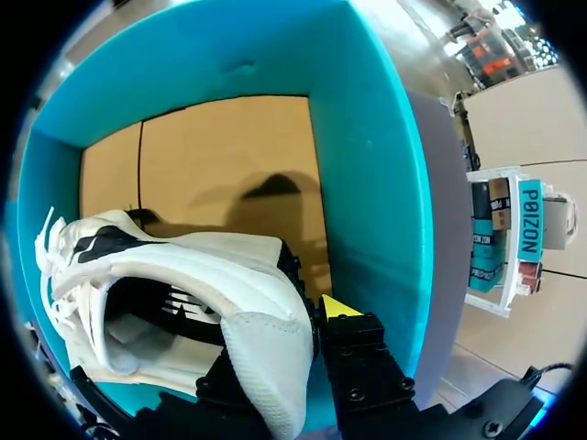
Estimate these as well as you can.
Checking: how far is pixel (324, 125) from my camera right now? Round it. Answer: approximately 7 in
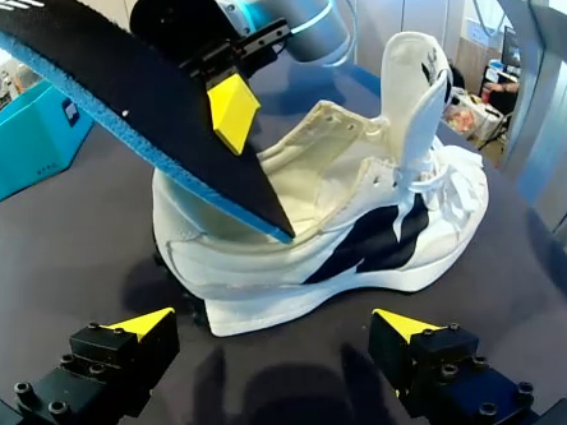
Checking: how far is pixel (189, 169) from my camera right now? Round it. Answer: approximately 3 in
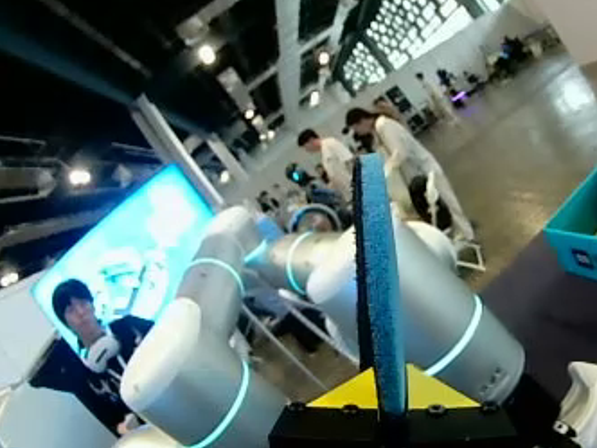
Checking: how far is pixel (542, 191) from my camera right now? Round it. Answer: approximately 110 in
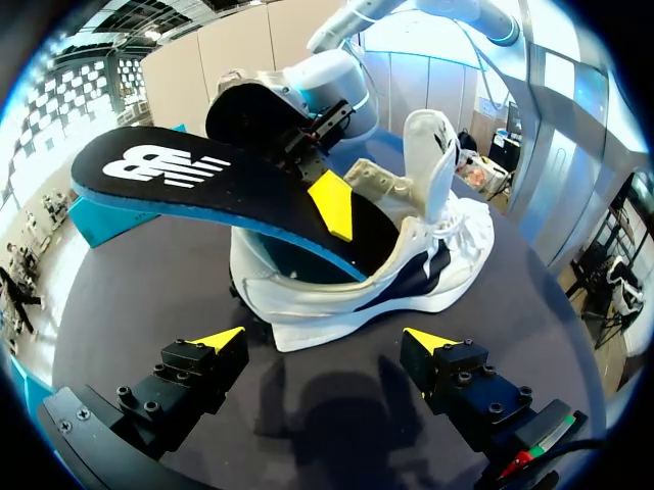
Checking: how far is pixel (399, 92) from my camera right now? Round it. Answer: approximately 67 in
